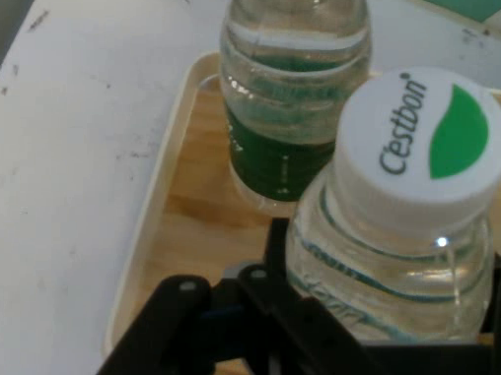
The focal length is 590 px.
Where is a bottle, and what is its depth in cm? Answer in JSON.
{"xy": [297, 32], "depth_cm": 19.6}
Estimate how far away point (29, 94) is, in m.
0.38
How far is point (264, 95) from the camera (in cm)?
21.8
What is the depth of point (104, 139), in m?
0.36
